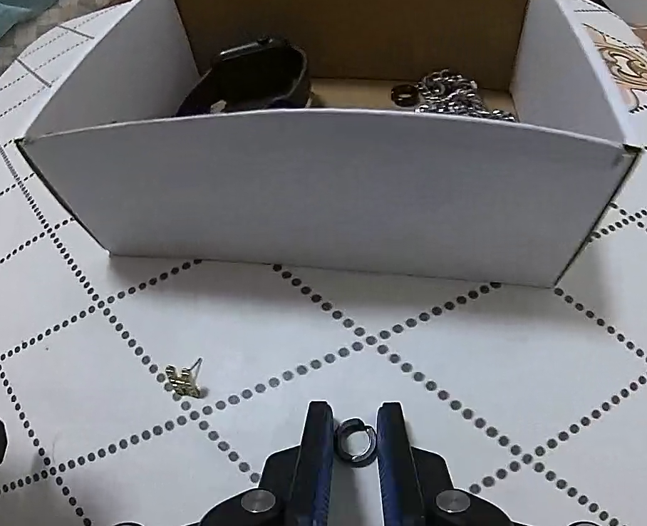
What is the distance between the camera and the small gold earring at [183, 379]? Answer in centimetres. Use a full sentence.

The small gold earring at [183, 379] lies at roughly 14 centimetres from the camera.

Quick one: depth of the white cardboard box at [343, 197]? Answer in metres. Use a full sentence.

Seen from the camera, the white cardboard box at [343, 197] lies at a depth of 0.12 metres.

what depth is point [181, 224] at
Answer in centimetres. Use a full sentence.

Measured from the camera, point [181, 224] is 14 centimetres away.

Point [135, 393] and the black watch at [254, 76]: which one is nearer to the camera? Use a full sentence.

Between the black watch at [254, 76] and point [135, 393], the nearer to the camera turns out to be point [135, 393].

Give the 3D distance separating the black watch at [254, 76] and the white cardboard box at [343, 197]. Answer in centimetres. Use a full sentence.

distance from the black watch at [254, 76] to the white cardboard box at [343, 197] is roughly 11 centimetres

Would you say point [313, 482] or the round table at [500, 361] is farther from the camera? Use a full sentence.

Out of point [313, 482] and the round table at [500, 361], the one further from the camera is the round table at [500, 361].

